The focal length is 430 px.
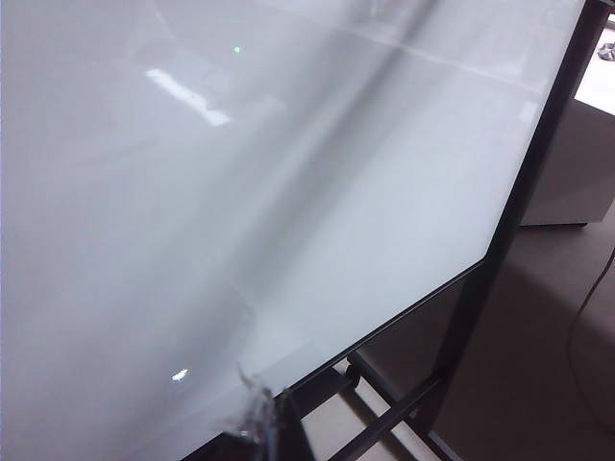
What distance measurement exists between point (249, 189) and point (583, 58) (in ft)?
1.396

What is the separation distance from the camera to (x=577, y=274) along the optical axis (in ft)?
5.238

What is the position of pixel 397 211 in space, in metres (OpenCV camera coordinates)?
(0.085, -0.021, 0.454)

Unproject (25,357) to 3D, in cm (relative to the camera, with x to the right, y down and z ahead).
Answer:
(-18.0, 7.9, 27.2)

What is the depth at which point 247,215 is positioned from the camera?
32.7 cm

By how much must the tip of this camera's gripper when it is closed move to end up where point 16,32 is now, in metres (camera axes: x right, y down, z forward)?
(-0.120, -0.124, 0.093)

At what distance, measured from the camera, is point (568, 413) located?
118.8 cm

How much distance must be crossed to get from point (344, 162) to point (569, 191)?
5.192 ft

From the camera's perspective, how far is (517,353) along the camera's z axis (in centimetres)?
133.2

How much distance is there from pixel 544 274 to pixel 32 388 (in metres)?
1.657

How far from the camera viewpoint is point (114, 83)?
22.4cm

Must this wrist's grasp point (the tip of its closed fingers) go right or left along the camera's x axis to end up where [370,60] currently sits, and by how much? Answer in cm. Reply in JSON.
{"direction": "right", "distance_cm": 5.0}

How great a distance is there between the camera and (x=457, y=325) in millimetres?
821

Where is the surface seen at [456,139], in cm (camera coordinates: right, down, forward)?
(14.6, -9.5, 45.3)

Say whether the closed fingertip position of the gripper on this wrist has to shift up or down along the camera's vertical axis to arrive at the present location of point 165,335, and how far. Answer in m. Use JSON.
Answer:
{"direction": "down", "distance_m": 0.042}

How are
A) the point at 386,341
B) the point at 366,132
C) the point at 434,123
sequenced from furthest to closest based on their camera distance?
the point at 386,341 → the point at 434,123 → the point at 366,132

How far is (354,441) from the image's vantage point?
2.699 ft

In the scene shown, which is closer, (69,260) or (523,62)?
(69,260)

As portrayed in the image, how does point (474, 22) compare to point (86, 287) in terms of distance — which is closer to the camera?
point (86, 287)

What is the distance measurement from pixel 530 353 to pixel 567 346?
126 mm

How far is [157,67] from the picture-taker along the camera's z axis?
23.3 centimetres

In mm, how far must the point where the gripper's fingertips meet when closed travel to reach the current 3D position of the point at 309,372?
443

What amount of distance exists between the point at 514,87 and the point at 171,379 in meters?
0.447

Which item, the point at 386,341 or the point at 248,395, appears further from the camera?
the point at 386,341

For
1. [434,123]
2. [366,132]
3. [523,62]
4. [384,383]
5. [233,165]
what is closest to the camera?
[233,165]

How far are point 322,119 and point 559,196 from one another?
1.606 m

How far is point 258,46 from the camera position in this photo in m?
0.262
